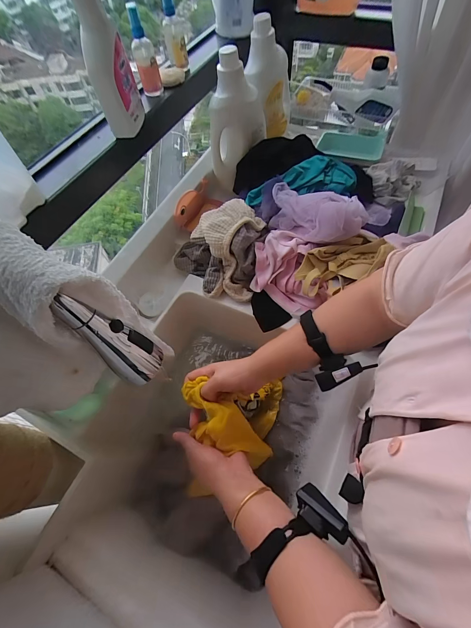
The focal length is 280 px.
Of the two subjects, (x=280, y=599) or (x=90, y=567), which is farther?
(x=90, y=567)

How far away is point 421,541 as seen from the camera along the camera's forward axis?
188 mm

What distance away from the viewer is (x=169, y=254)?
724mm

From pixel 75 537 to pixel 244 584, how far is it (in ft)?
0.967

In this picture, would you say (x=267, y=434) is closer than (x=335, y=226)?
No

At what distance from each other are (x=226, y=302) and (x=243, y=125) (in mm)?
426

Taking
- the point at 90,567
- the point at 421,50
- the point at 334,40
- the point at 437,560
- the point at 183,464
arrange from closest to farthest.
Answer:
the point at 437,560
the point at 90,567
the point at 183,464
the point at 421,50
the point at 334,40

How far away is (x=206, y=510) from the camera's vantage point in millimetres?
531

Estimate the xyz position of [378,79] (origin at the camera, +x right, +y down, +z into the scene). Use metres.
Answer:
(0.378, -0.623, 0.749)

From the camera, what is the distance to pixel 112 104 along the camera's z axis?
48.4 centimetres

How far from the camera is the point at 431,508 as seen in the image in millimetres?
186

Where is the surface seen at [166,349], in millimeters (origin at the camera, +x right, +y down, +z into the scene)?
(-138, 72, 568)

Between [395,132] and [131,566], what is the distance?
1148 mm

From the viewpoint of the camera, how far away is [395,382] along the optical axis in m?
0.277

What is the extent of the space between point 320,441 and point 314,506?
0.236m

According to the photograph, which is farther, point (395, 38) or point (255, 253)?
point (395, 38)

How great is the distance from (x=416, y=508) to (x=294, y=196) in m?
0.550

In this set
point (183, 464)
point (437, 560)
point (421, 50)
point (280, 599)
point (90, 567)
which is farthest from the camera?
point (421, 50)

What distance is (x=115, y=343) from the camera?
28.1 centimetres

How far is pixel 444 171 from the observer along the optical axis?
73.2 cm

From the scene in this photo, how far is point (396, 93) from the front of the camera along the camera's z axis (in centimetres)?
74.2

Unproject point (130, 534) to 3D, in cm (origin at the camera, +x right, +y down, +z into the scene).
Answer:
(-18.6, 39.1, 50.0)

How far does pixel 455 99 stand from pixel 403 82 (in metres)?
0.130
